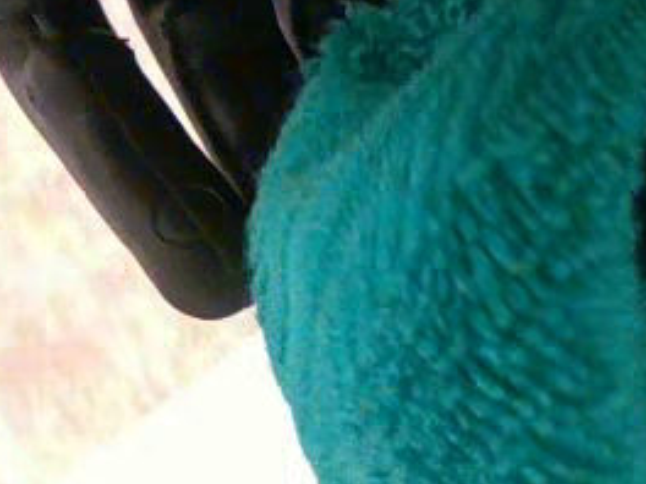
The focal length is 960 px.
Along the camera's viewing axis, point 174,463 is 61.7 centimetres out.
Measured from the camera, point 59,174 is 65.1 centimetres away.
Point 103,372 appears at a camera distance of 69.0 centimetres.
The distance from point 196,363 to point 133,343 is 4.7 centimetres.
